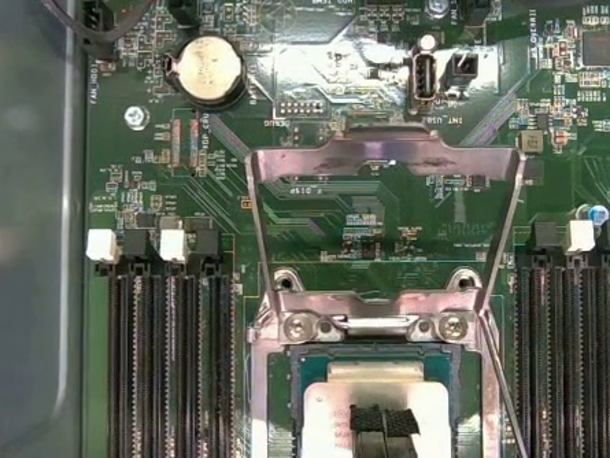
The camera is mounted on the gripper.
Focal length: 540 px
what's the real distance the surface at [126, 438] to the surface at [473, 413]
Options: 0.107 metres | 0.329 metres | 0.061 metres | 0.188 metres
0.107 metres

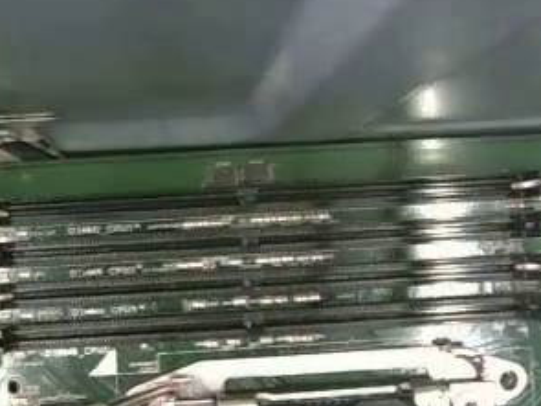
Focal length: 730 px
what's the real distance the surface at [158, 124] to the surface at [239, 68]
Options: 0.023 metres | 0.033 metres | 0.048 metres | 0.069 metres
0.048 metres

